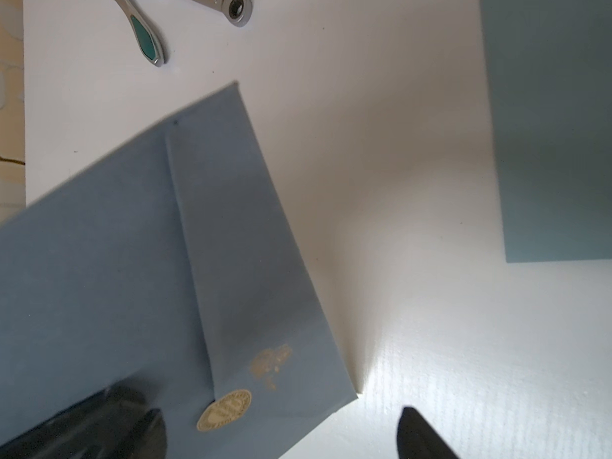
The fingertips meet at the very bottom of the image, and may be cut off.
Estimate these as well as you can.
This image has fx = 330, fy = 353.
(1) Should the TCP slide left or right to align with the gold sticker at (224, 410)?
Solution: To reach the gold sticker at (224, 410), the hand has to go left.
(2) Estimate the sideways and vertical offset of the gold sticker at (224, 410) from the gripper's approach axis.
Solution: The alignment correction needed for the gold sticker at (224, 410) in the gripper's frame is 1.0 in left and 1.7 in down.
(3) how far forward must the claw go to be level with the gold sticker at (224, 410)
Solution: Measured along the approach axis, the fingertips are short of the gold sticker at (224, 410) by 1.6 in.
